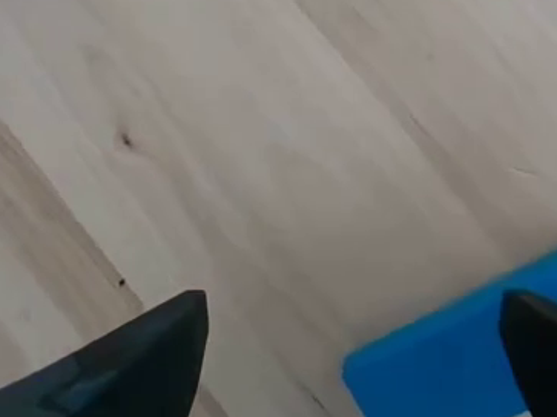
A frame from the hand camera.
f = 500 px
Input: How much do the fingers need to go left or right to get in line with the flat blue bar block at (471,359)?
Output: About 28mm to the right, I think.
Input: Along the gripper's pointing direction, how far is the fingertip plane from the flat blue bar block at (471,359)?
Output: 9mm.
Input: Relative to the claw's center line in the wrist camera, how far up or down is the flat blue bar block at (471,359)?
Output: Target offset 18mm down.
